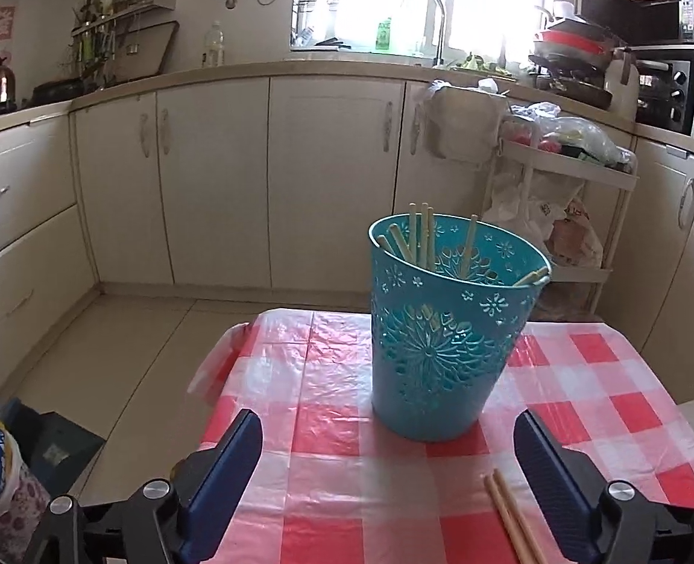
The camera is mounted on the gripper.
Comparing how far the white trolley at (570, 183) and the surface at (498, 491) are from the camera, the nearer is the surface at (498, 491).
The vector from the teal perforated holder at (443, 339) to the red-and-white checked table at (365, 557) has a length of 15.5 centimeters.
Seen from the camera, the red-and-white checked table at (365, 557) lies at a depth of 19.3 centimeters.
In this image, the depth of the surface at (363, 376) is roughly 35.5 centimeters.
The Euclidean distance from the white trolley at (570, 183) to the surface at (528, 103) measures 28.9 centimeters.
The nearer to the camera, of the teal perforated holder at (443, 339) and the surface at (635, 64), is the teal perforated holder at (443, 339).
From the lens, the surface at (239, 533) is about 20.2 centimeters away.
